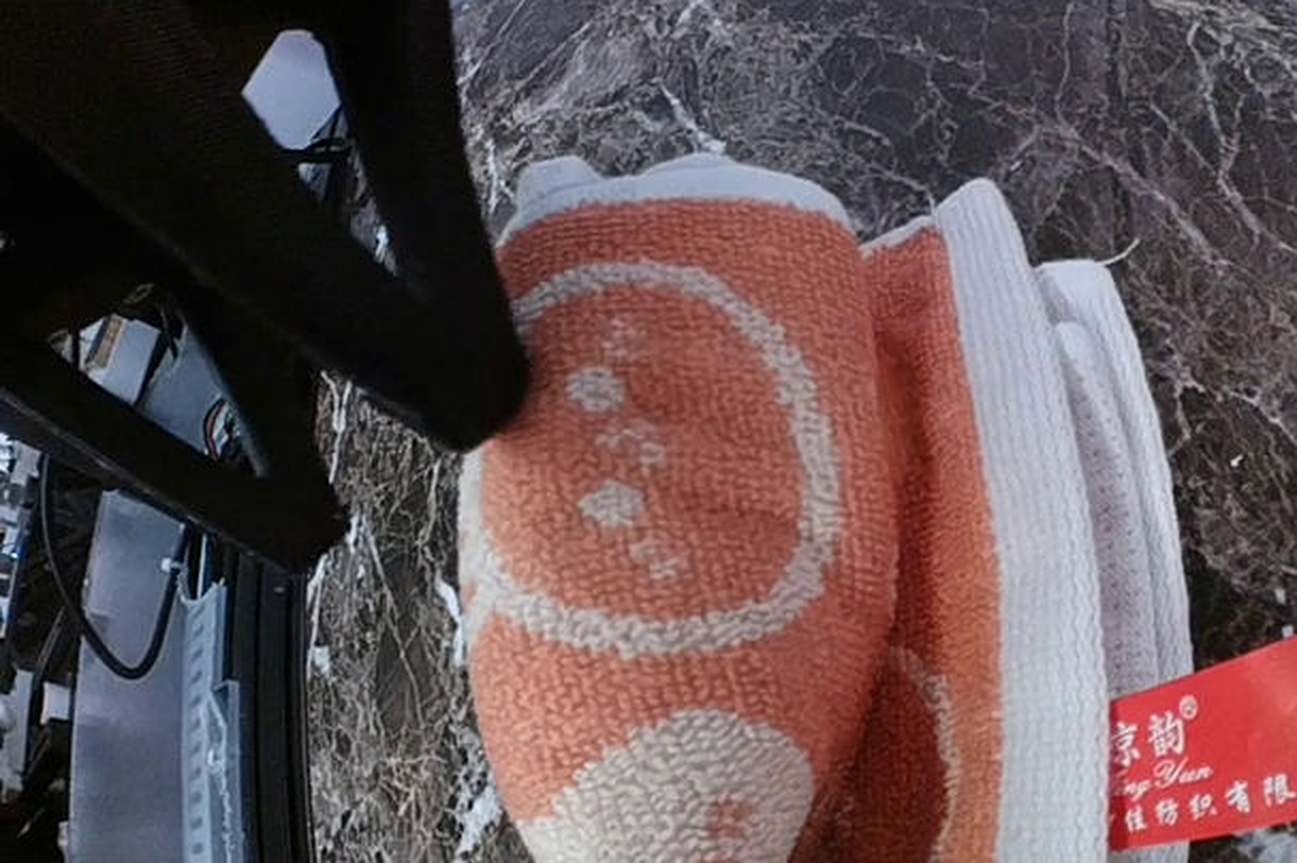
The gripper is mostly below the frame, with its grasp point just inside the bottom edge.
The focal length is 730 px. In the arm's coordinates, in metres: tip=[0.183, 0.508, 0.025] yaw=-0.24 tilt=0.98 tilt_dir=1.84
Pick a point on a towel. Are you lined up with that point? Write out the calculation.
Towel: pixel (819, 530)
Spot straight below the gripper: (740, 845)
Gap right in the picture: about 0.032 m
Gap up in the picture: about 0.039 m
Picture right, in the arm's axes = (cos(yaw), sin(yaw)) = (cos(-0.24), sin(-0.24)) = (0.971, -0.238)
Picture up, in the arm's axes = (-sin(yaw), cos(yaw)) = (0.238, 0.971)
Move = gap right * picture right + gap up * picture up = 0.032 * (0.971, -0.238) + 0.039 * (0.238, 0.971) = (0.040, 0.030) m
New position = tip + move = (0.183, 0.508) + (0.040, 0.030) = (0.223, 0.538) m
Length of the move = sqrt(0.040^2 + 0.030^2) = 0.050 m
Lined up (within 0.02 m)? 0.050 >= 0.02, so no
